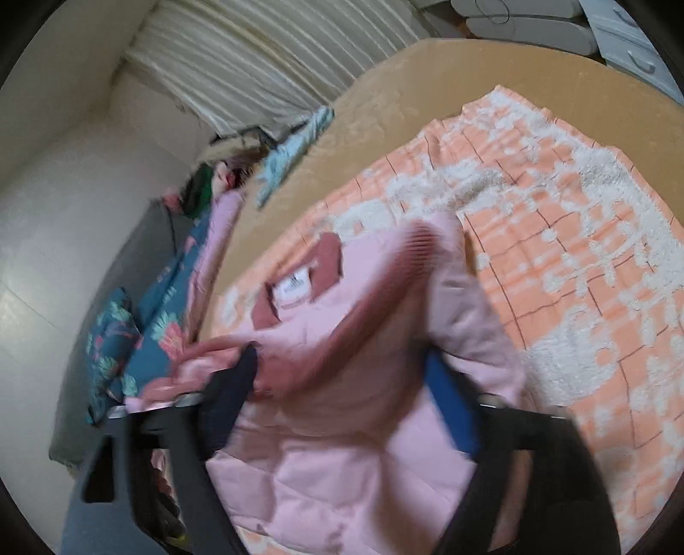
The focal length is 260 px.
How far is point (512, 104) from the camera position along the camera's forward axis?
0.947 ft

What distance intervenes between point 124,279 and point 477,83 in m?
2.074

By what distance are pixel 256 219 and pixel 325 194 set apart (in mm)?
478

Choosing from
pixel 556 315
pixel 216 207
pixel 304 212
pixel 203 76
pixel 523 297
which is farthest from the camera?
pixel 203 76

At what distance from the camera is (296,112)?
2.140 meters

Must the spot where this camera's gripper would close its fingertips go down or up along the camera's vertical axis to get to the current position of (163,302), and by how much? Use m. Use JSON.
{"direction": "down", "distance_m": 0.058}

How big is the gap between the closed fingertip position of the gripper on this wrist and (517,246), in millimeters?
212

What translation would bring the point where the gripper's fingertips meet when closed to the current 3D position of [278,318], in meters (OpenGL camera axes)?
(-0.110, -0.031, -0.323)

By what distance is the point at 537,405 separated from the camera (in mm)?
143

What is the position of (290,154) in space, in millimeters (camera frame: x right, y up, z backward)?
(-201, 510, -966)

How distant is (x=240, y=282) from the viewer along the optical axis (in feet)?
2.483

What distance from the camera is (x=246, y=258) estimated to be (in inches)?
33.02

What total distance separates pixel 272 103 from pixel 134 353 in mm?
2362

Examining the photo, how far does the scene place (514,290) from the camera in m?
0.204

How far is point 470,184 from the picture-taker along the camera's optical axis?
285 mm

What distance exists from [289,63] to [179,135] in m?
1.462

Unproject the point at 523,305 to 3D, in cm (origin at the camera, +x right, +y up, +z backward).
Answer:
(16.3, -2.2, -19.2)

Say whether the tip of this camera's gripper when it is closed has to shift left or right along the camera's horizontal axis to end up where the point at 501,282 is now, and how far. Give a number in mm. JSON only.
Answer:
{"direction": "right", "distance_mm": 154}

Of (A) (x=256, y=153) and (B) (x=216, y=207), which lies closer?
(B) (x=216, y=207)

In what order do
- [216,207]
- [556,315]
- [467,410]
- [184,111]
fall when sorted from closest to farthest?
[467,410], [556,315], [216,207], [184,111]

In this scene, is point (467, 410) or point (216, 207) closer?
point (467, 410)

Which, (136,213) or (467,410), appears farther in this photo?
(136,213)

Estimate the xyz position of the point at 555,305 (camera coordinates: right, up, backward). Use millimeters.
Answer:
(184, -21, -167)

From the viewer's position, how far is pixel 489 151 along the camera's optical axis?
0.290m

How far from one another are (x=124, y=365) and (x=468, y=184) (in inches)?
48.66

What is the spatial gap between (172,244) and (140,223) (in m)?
0.427

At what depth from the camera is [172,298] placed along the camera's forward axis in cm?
89.6
